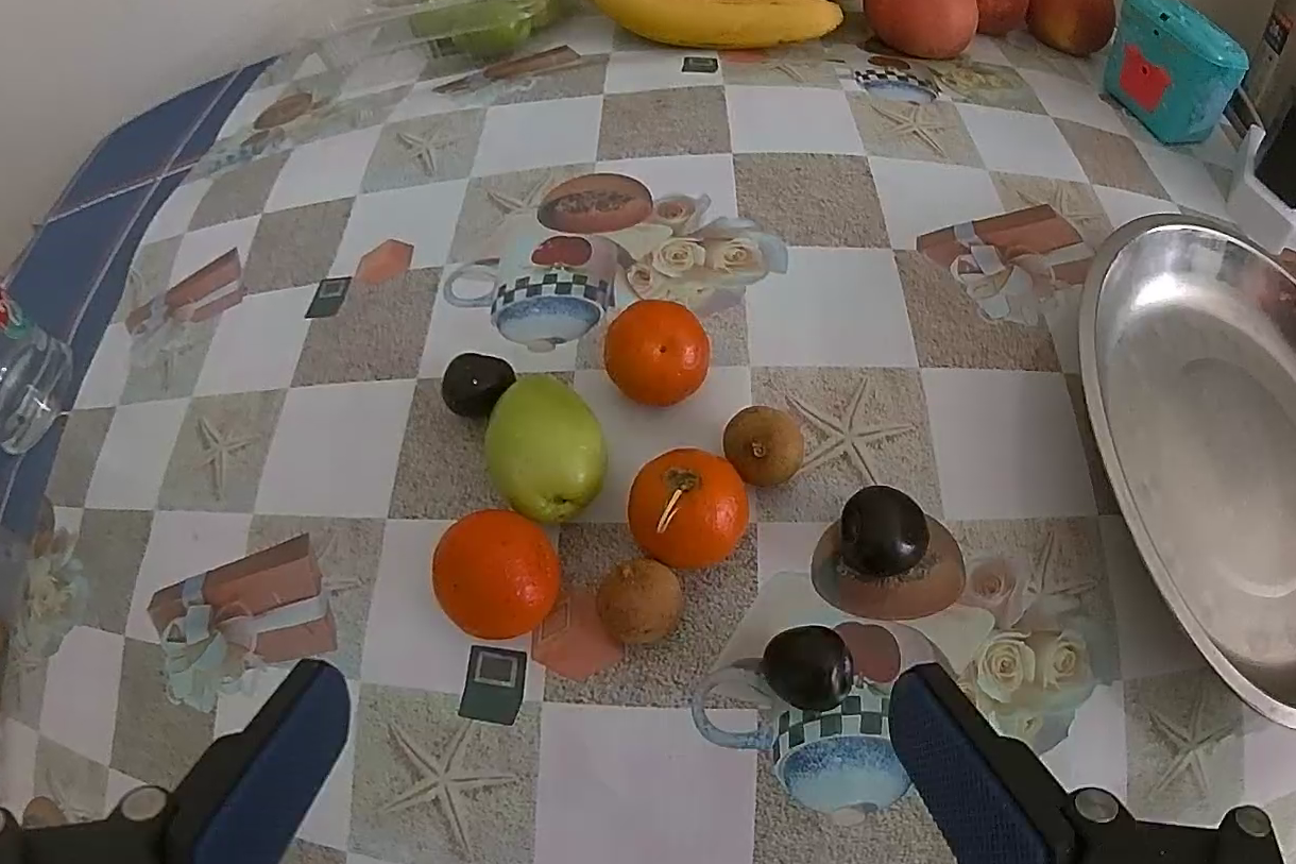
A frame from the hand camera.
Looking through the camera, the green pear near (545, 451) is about 20.2 centimetres away.
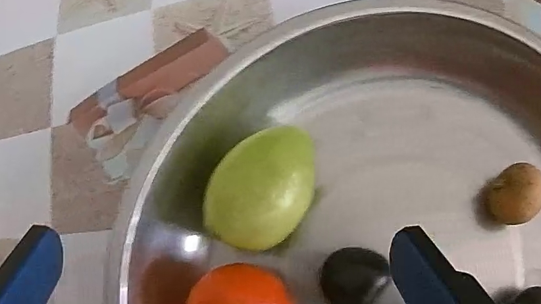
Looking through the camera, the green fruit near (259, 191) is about 14.7 centimetres away.
